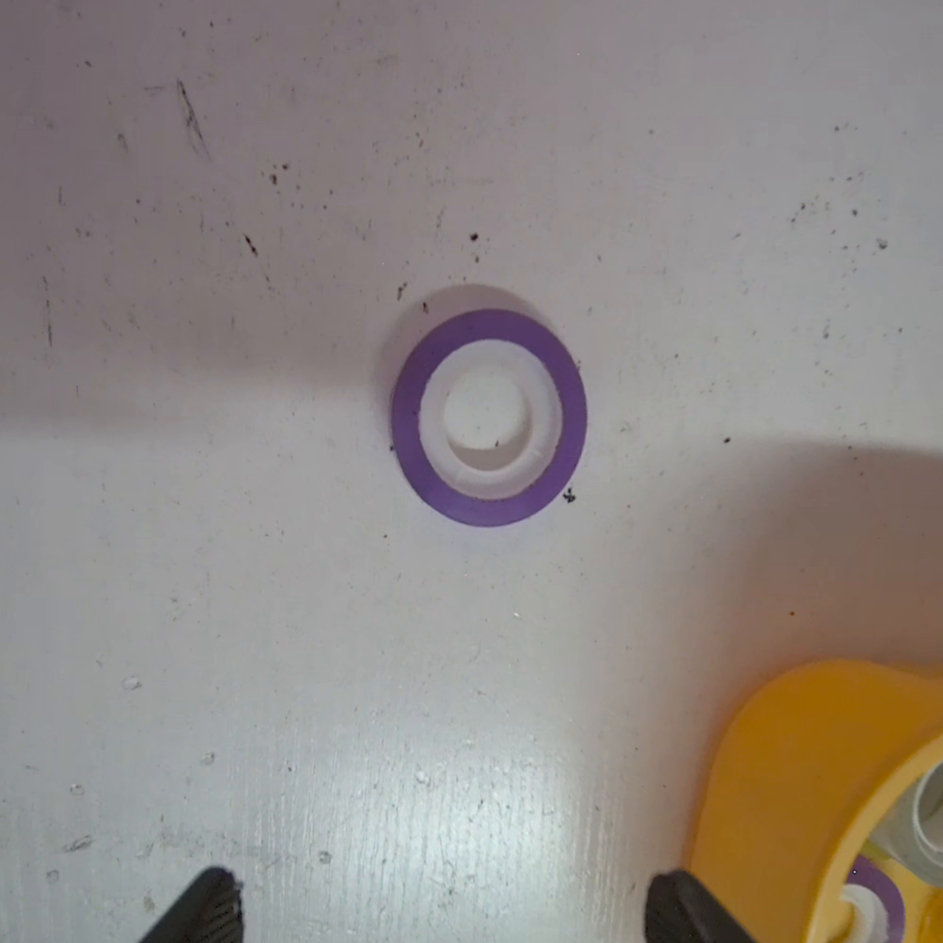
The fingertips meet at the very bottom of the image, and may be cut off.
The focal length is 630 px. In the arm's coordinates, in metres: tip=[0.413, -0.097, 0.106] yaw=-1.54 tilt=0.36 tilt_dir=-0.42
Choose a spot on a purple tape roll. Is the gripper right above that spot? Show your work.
Purple tape roll: pixel (489, 416)
Where the gripper would land: (385, 689)
Gap right in the image: about 0.030 m
Gap up in the image: about 0.074 m
Image right, in the arm's axes = (cos(yaw), sin(yaw)) = (cos(-1.54), sin(-1.54)) = (0.031, -1.000)
Image up, in the arm's axes = (-sin(yaw), cos(yaw)) = (1.000, 0.031)
Move = gap right * image right + gap up * image up = 0.030 * (0.031, -1.000) + 0.074 * (1.000, 0.031) = (0.075, -0.028) m
New position = tip + move = (0.413, -0.097) + (0.075, -0.028) = (0.488, -0.125) m
Length of the move = sqrt(0.075^2 + (-0.028)^2) = 0.080 m
Lined up (within 0.02 m)? 0.080 >= 0.02, so no
